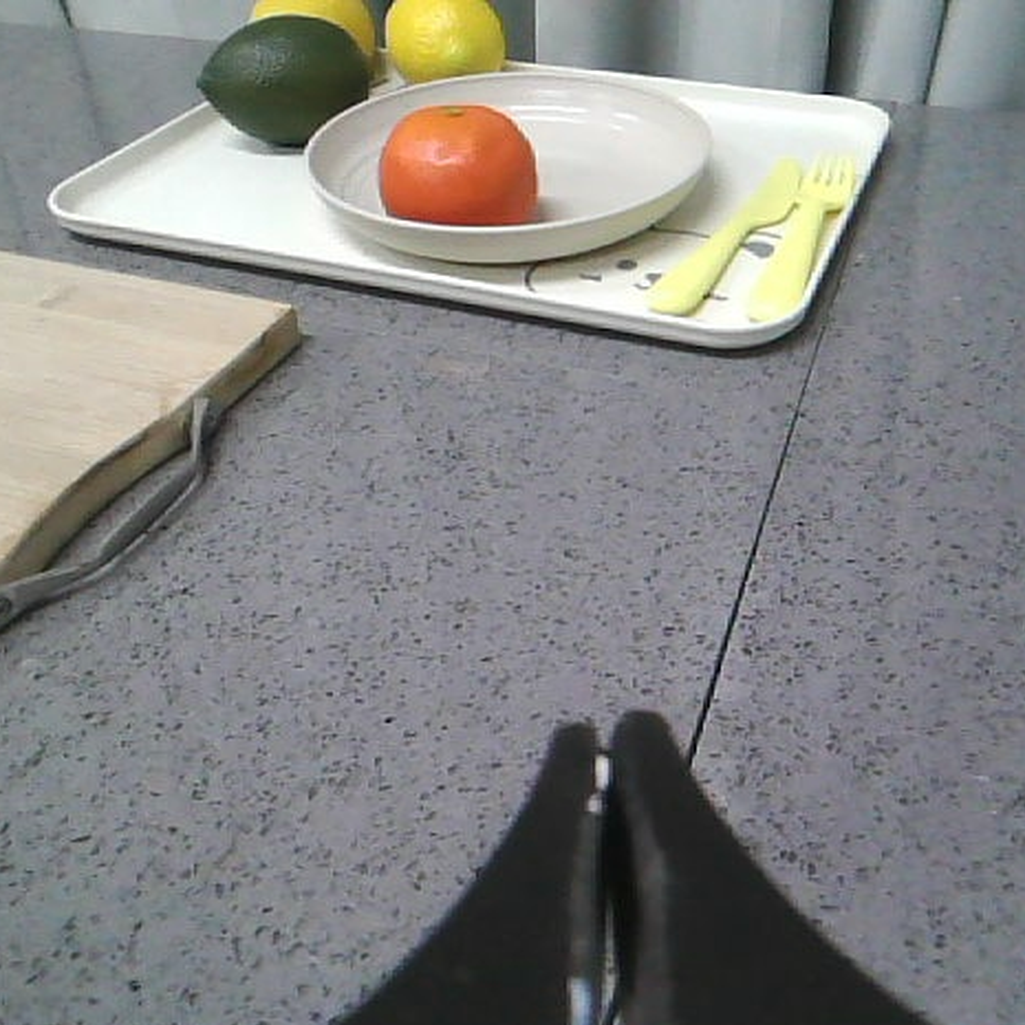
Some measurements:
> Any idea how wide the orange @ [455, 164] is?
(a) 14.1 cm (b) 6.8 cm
(b) 6.8 cm
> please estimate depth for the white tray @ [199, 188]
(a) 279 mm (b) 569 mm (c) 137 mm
(b) 569 mm
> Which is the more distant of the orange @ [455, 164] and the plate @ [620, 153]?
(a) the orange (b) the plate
(b) the plate
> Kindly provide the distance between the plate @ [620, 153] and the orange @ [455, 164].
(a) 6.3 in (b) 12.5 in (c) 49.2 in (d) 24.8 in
(a) 6.3 in
